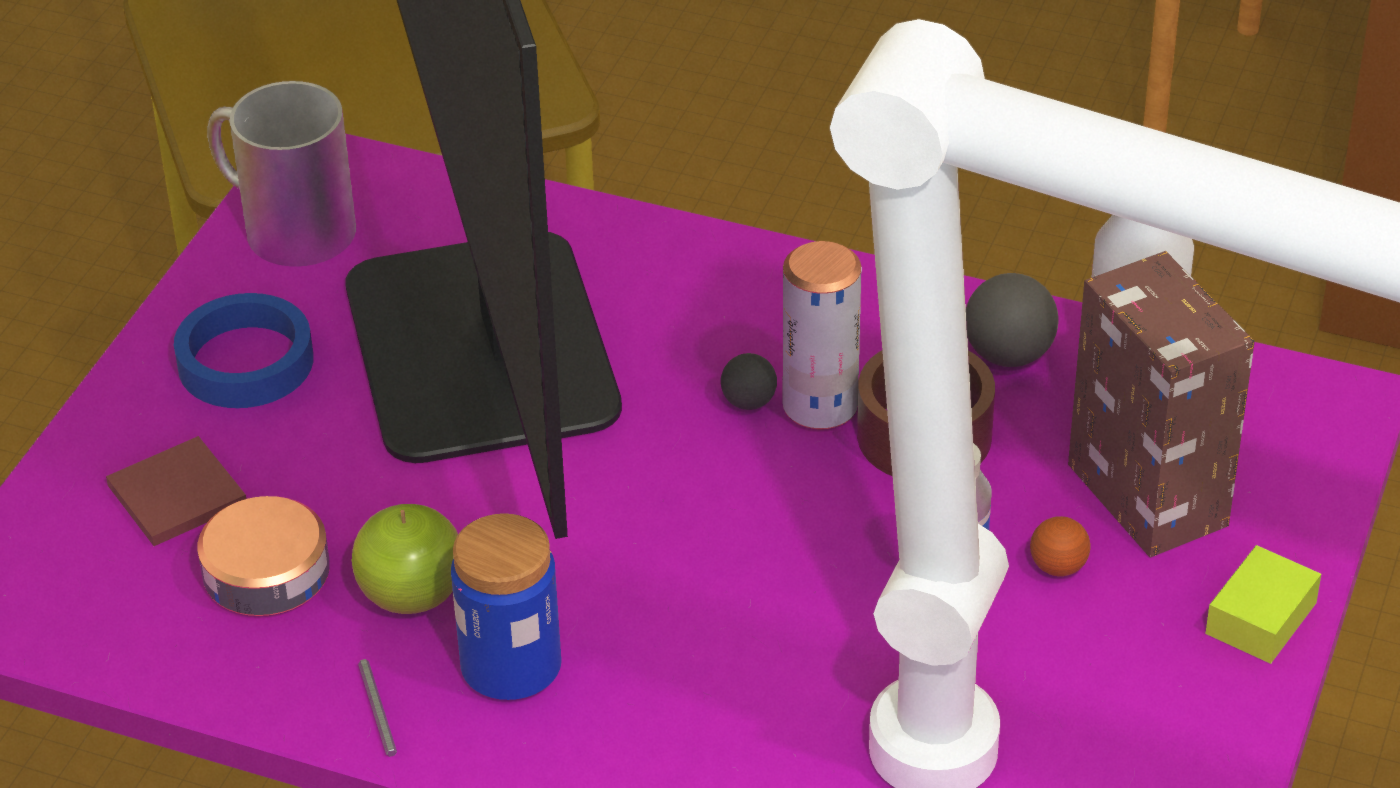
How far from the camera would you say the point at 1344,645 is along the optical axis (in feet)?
10.799

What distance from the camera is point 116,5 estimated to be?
418.6cm

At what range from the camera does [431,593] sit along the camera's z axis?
201.5 centimetres

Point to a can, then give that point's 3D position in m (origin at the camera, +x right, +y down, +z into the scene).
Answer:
(263, 555), at (-0.287, 0.106, 2.042)

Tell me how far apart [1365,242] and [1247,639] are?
1.707 feet

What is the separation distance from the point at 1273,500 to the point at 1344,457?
6.8 centimetres

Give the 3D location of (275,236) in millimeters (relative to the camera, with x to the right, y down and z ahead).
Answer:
(-314, -117, 2296)

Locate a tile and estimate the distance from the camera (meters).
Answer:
(175, 490), 2.125 meters

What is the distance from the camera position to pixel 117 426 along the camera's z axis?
2.187 meters

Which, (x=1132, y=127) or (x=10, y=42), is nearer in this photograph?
(x=1132, y=127)

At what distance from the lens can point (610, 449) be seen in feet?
7.092

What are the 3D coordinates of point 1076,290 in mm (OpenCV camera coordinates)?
(452, -124, 3722)

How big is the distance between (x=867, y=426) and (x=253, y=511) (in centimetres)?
42.1

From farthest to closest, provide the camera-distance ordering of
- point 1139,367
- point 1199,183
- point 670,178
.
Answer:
point 670,178 > point 1139,367 > point 1199,183

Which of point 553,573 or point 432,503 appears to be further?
point 432,503

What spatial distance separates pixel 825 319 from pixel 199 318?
466mm

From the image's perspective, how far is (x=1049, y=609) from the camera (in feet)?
6.701

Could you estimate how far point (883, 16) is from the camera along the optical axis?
4.139 meters

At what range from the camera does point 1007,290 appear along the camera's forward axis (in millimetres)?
2178
